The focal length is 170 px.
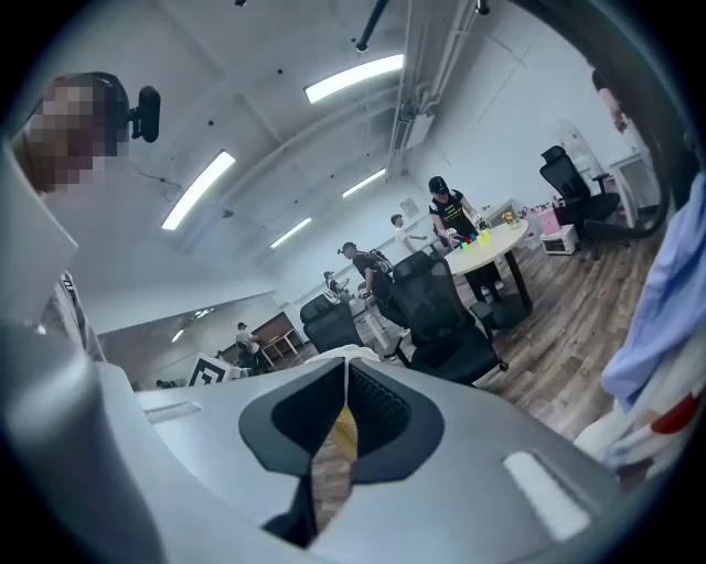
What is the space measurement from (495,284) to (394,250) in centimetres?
329.8

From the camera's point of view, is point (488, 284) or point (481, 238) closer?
point (481, 238)

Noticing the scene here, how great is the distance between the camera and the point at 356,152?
3150 mm

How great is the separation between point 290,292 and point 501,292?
16.811 ft

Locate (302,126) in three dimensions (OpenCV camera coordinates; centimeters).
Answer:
(-74.1, -234.7, 199.9)

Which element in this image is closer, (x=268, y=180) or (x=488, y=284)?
(x=488, y=284)

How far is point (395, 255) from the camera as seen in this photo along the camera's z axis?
4.82 metres

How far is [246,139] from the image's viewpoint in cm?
169.7

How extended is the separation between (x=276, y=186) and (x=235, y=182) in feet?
2.70

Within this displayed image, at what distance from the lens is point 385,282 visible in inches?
83.51

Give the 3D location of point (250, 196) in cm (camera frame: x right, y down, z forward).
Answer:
(-186.0, -151.0, 266.5)

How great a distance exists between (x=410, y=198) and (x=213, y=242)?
17.628ft

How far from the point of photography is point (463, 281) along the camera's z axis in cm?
259.8

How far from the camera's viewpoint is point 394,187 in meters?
4.68

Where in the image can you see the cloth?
(344, 431)

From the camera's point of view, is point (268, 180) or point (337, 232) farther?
point (337, 232)

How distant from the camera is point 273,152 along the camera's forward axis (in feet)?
6.68

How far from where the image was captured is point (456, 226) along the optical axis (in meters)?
1.70
